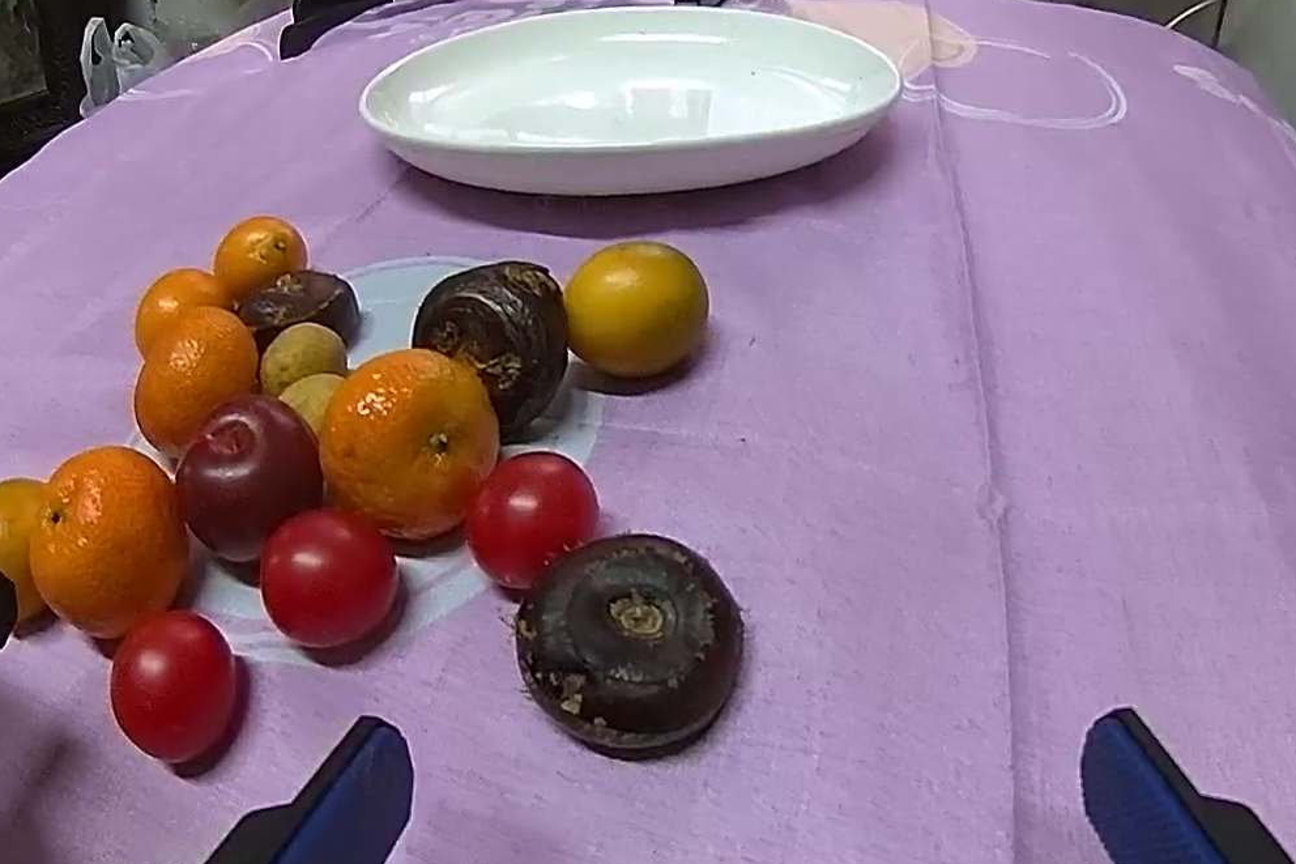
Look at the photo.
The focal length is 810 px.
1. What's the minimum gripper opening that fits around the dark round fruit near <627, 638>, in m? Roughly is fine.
roughly 0.04 m
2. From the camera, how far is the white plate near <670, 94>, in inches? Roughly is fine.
roughly 15 in
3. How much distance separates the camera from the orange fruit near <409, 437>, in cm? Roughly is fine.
roughly 16 cm
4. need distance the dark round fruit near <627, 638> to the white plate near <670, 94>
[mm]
roughly 326 mm
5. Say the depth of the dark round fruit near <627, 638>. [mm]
roughly 142 mm
